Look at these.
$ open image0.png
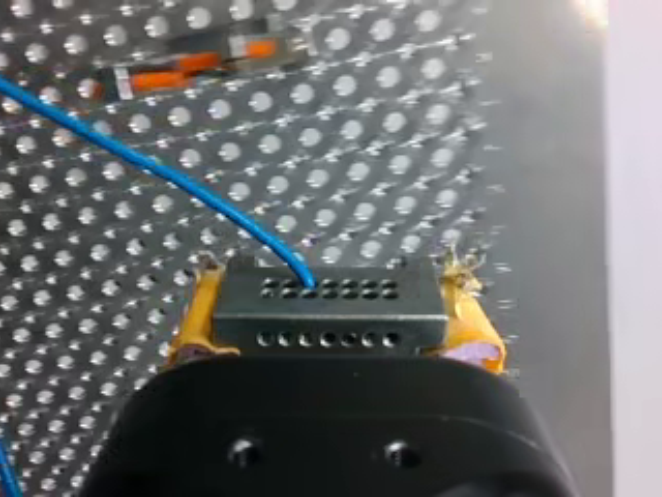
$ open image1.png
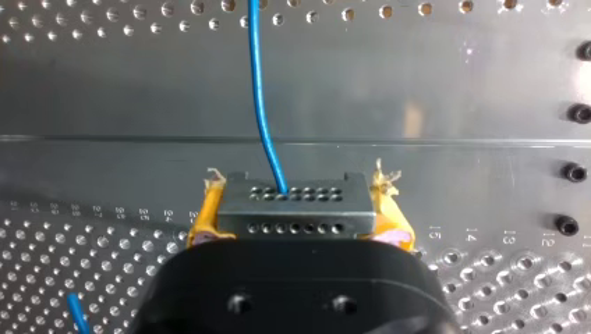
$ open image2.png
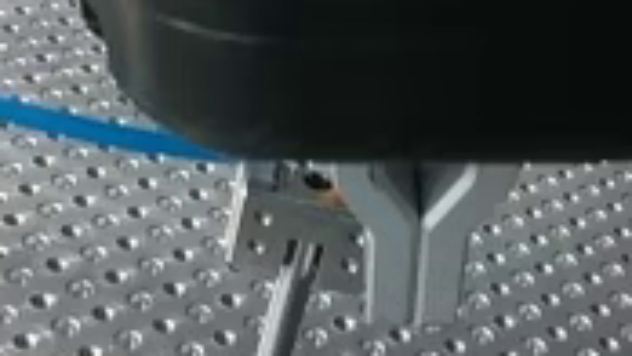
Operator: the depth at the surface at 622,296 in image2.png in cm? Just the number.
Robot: 42.9
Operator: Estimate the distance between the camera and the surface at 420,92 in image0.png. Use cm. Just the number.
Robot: 28.2
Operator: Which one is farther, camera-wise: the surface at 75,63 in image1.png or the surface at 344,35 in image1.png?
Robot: surface at 75,63 in image1.png
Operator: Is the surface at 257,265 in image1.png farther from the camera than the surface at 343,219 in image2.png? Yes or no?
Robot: no
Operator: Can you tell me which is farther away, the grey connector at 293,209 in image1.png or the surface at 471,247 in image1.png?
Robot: surface at 471,247 in image1.png
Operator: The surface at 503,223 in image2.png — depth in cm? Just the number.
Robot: 45.4
